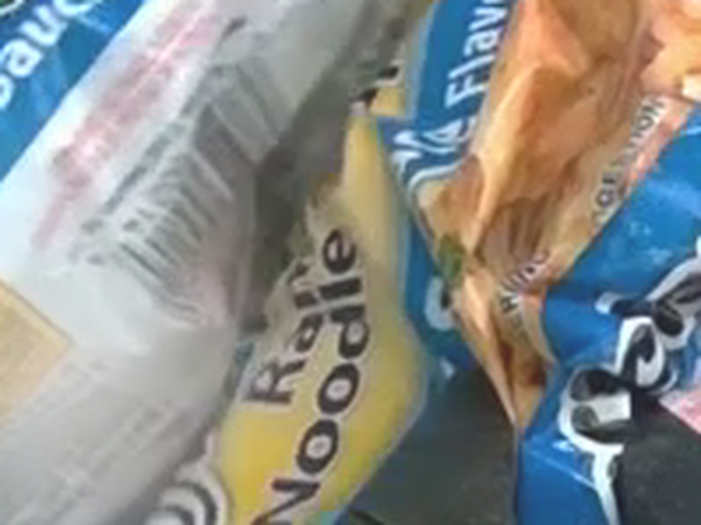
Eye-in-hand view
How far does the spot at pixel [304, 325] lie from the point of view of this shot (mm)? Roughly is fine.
127 mm

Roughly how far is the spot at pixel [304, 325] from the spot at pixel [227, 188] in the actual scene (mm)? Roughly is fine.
19 mm

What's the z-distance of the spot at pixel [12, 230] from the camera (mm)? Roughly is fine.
124 mm

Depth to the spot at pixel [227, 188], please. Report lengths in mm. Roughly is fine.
135 mm

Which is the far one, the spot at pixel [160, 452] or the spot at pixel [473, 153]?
The spot at pixel [160, 452]

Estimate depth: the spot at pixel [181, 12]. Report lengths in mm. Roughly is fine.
130 mm

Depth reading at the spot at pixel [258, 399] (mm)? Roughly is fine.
129 mm

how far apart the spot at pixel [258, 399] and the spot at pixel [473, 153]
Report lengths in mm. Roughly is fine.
43 mm

